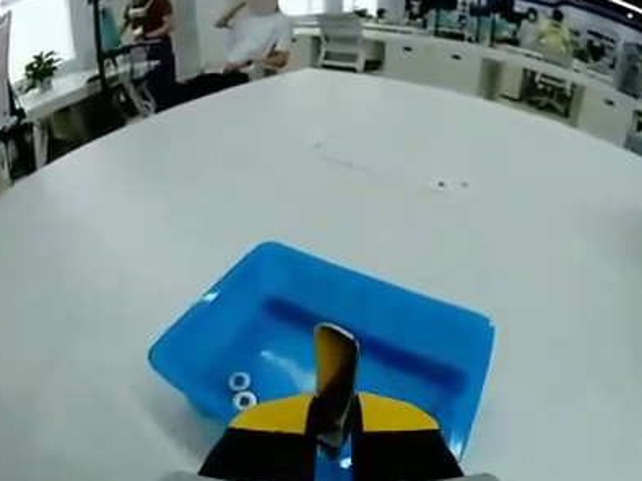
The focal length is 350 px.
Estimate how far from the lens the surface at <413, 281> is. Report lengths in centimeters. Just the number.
28.7
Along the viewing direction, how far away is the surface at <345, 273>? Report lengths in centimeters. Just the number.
22.1
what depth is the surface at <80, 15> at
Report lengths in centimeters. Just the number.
258.9
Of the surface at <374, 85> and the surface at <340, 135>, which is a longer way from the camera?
surface at <374, 85>
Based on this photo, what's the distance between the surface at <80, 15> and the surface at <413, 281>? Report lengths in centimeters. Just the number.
452.3
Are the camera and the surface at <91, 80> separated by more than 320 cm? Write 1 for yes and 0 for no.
0
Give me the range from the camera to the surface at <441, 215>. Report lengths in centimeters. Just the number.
36.5
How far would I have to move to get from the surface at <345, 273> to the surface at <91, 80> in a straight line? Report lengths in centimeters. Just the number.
207.7
